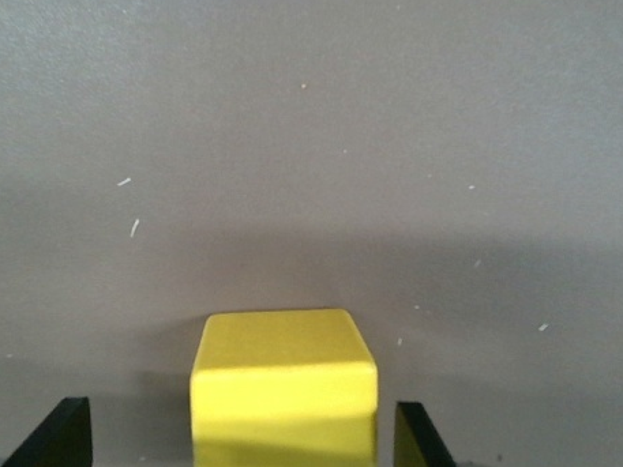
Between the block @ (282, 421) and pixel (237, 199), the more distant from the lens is pixel (237, 199).
